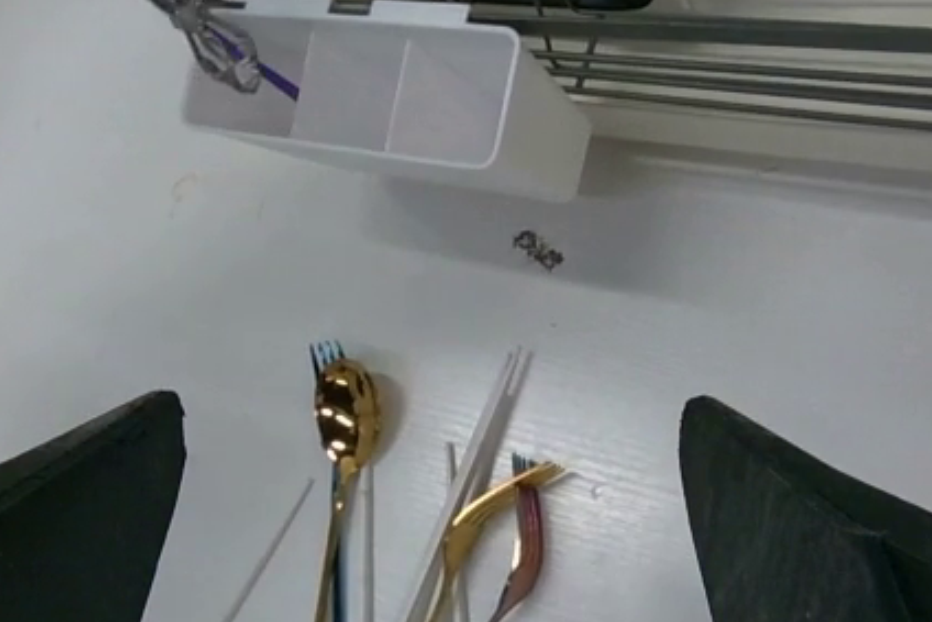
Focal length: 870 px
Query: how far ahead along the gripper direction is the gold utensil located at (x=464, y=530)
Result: 0.093 meters
